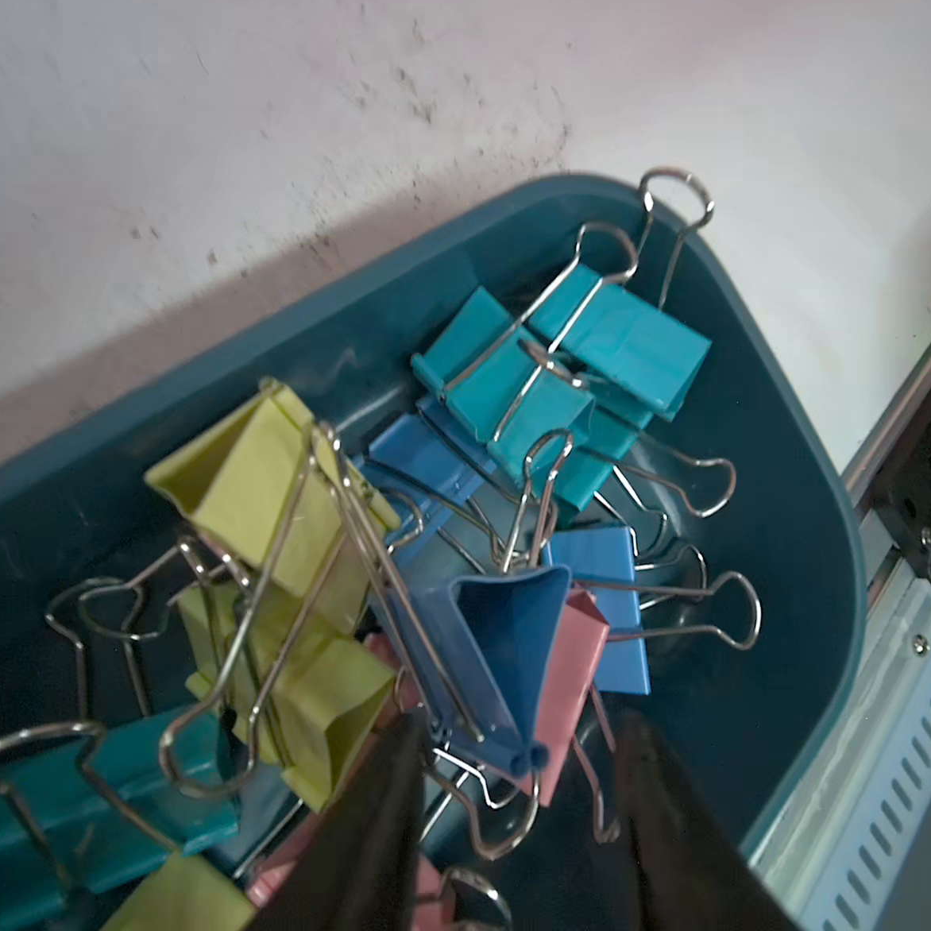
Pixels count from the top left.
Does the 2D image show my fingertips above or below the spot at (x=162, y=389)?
Below.
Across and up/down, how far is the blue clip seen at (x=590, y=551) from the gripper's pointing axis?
2.5 centimetres right; 2.3 centimetres down.
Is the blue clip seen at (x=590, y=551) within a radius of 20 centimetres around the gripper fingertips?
Yes.
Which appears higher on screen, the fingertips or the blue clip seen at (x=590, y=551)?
The blue clip seen at (x=590, y=551).
